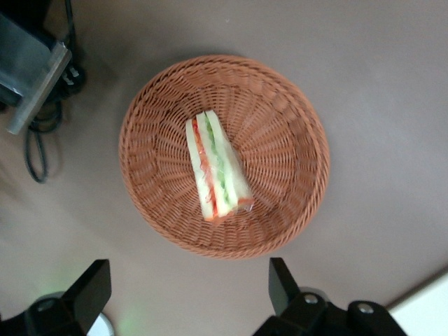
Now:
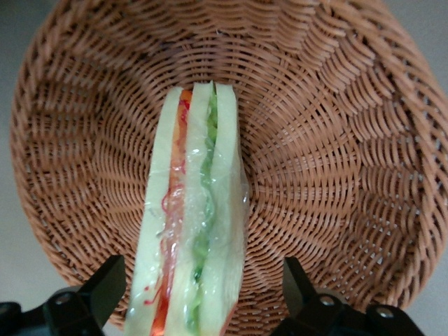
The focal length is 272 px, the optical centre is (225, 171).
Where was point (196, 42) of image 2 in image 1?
[190, 96]
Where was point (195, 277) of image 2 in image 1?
[222, 186]
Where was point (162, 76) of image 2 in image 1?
[179, 117]
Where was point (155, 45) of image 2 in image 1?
[172, 104]
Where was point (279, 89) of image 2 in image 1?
[235, 103]
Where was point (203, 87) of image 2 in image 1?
[200, 115]
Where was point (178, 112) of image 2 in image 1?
[193, 130]
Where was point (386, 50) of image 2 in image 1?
[263, 76]
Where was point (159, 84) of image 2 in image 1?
[179, 121]
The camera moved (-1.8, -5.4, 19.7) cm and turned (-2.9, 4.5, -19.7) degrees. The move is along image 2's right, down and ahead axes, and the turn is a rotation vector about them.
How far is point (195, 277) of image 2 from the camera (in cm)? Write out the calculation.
In image 1: (222, 186)
Lens distortion: small
With the camera's turn undone = (222, 186) rotated by (2.9, -4.5, 19.7) degrees = (198, 167)
Shift in y = 167 - 277 = -110 px
Pixels from centre = 167 - 171 = -4 px
Depth = (focal length × move down - pixels from centre × move ahead) / shift = (272 × (-5.4) - (-4) × 19.7) / (-110) = (-1468.8 - (-78.8)) / (-110) = -1390 / (-110) = 12.6 cm
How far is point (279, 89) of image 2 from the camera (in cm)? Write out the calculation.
In image 1: (235, 103)
Lens distortion: small
With the camera's turn undone = (235, 103) rotated by (2.9, -4.5, 19.7) degrees = (239, 92)
Shift in x = 239 - 279 = -40 px
Pixels from centre = 239 - 225 = 14 px
Depth = (focal length × move right - pixels from centre × move ahead) / shift = (272 × (-1.8) - 14 × 19.7) / (-40) = (-489.6 - 275.8) / (-40) = -765.4 / (-40) = 19.1 cm
